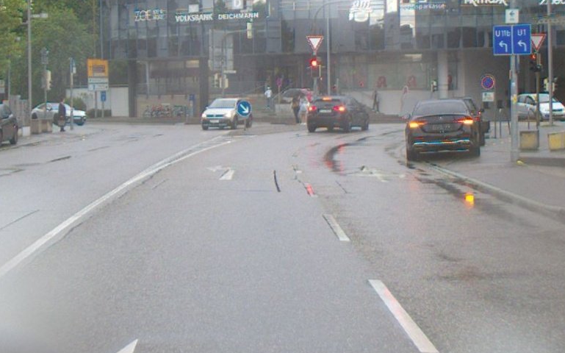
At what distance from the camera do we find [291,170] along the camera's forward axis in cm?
2563

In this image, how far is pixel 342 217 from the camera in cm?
1593

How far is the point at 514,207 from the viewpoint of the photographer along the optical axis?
692 inches

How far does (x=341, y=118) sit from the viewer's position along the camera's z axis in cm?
4855

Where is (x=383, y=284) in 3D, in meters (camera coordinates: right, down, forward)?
(0.84, 0.85, 10.00)

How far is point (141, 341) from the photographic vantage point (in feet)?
24.3

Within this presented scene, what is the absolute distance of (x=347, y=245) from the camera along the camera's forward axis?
12.8 metres

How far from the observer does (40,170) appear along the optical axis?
26.8 m

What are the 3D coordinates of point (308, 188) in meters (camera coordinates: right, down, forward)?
(0.44, 0.20, 20.92)

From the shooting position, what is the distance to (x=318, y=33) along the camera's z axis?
58678mm

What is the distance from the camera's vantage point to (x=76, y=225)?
1399cm

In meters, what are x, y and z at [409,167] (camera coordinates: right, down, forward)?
(2.88, -0.20, 27.23)
